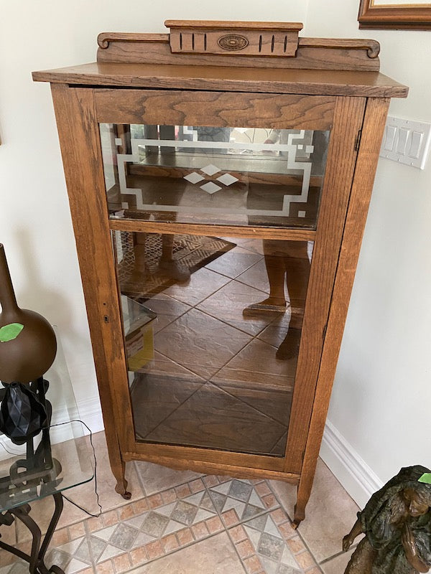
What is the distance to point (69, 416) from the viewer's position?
1184mm

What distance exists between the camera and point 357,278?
128 cm

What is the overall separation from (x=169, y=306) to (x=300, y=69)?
0.63 metres

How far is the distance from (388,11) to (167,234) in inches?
28.1

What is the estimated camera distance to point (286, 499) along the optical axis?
4.70ft

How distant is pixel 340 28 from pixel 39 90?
2.59 feet

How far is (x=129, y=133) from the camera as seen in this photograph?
2.77 feet

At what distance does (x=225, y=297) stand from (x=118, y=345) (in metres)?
0.28

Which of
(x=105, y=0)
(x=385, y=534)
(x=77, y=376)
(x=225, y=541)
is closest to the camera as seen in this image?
(x=385, y=534)

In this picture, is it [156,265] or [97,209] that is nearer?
[97,209]

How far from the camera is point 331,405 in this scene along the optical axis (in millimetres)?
1499

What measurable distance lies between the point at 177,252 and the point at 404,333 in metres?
0.61

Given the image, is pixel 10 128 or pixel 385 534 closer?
pixel 385 534

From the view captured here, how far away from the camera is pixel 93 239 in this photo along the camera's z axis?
0.94 metres

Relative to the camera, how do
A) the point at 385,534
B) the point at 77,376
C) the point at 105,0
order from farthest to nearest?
1. the point at 77,376
2. the point at 105,0
3. the point at 385,534

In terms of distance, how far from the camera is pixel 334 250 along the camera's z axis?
0.89 m

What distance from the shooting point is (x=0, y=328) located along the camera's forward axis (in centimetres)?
99

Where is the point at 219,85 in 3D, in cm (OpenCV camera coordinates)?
(1, -34, 76)

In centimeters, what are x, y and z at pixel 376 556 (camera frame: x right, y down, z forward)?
(35, 59, 98)

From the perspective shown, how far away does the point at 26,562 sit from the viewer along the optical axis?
1.24 meters

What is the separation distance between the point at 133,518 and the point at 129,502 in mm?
59

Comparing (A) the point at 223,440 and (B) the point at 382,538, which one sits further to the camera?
(A) the point at 223,440

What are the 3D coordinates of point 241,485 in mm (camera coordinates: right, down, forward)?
(87, 658, 1480)
